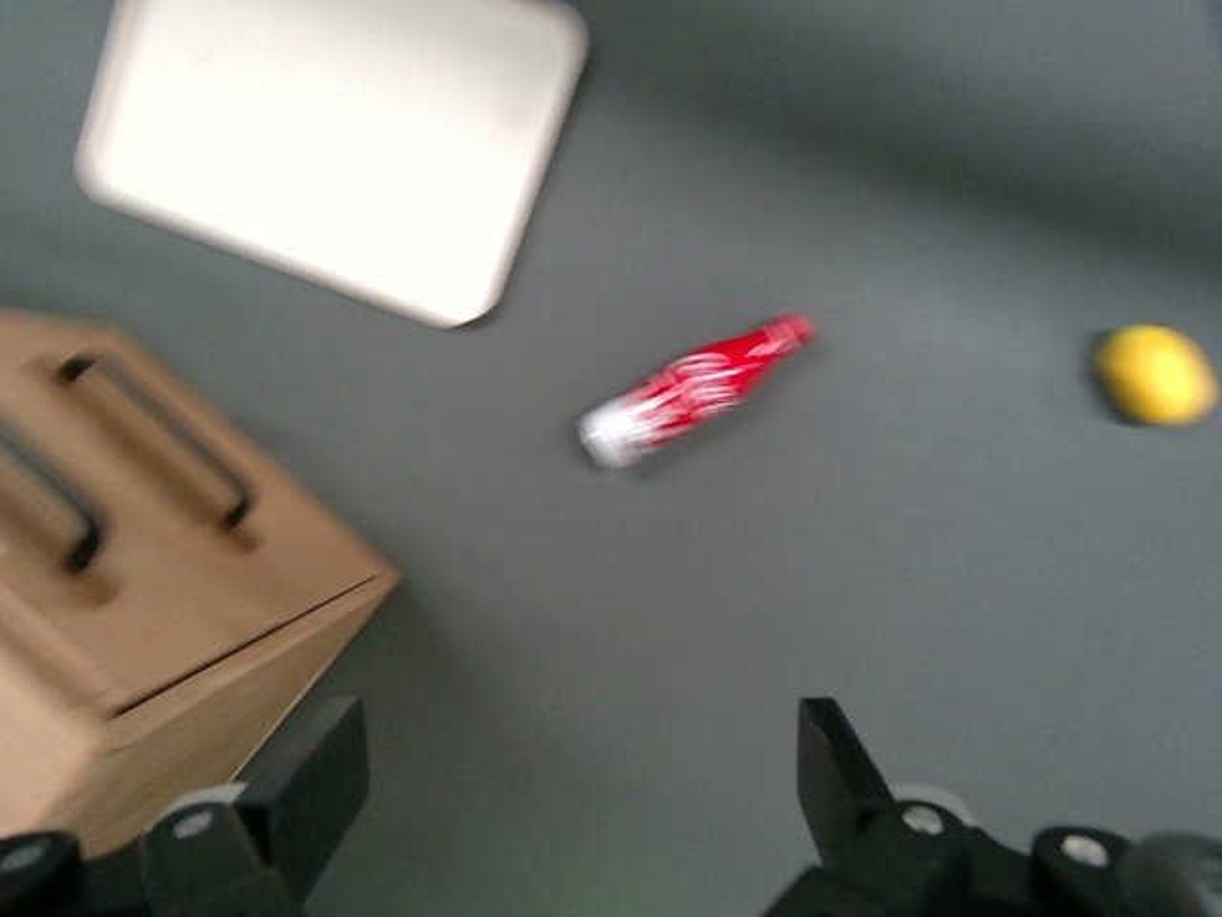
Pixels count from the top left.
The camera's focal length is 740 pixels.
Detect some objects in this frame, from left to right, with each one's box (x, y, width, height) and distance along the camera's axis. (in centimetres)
- wooden box: [0, 309, 397, 545], 42.1 cm
- white tray: [76, 0, 510, 327], 61.4 cm
- red bottle: [579, 315, 236, 153], 57.7 cm
- yellow ball: [1094, 325, 124, 99], 56.4 cm

